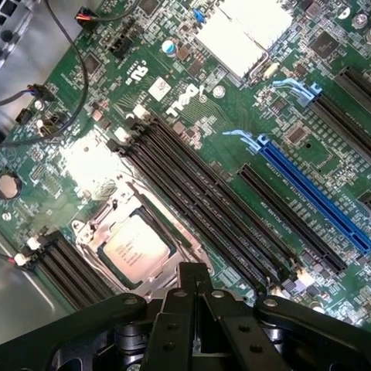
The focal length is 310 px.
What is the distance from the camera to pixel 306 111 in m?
0.194

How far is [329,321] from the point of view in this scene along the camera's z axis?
3.56 inches

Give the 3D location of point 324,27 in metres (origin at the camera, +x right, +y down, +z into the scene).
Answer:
(0.083, -0.095, 0.186)

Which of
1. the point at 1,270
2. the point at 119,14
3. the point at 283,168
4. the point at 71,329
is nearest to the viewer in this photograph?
the point at 71,329

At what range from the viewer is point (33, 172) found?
0.245 m

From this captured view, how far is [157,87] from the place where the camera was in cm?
21.2

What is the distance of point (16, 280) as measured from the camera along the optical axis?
24.0 centimetres

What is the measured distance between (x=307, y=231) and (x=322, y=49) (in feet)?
0.366

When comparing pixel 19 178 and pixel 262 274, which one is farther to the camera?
pixel 19 178

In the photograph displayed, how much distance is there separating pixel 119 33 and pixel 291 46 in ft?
0.382

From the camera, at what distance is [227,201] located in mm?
209

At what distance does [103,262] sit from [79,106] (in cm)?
12.0

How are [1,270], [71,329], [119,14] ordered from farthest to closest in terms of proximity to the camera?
1. [1,270]
2. [119,14]
3. [71,329]

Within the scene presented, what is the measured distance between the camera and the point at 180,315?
0.297 ft

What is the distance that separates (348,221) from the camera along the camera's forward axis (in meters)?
0.186

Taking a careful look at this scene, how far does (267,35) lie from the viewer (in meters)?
0.184

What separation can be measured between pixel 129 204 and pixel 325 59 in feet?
0.521

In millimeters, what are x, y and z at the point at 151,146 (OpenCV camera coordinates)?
(-24, -27, 215)

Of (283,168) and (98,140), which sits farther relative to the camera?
(98,140)

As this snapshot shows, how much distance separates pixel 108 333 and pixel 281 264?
0.143 m

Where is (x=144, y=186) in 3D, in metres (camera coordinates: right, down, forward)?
(-0.030, 0.001, 0.222)

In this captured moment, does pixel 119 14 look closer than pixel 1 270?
Yes

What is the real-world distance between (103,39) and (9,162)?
0.129 metres
